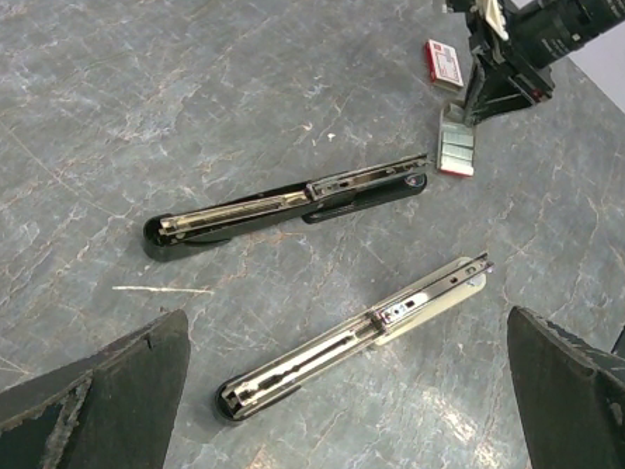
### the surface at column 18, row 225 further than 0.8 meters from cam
no

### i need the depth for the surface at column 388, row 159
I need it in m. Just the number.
0.557

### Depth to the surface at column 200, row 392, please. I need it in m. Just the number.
0.373

